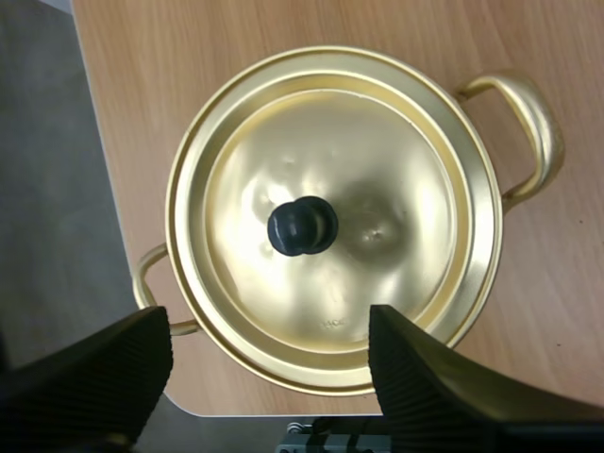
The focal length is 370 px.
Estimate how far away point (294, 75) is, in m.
0.174
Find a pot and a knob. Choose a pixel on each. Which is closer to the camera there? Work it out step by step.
Pot: at (537, 117), depth ≈ 12.5 cm
Knob: at (302, 227), depth ≈ 15.3 cm
Compare the depths: 12.5 < 15.3
Answer: pot
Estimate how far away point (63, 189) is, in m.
1.333
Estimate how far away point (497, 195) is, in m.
0.149
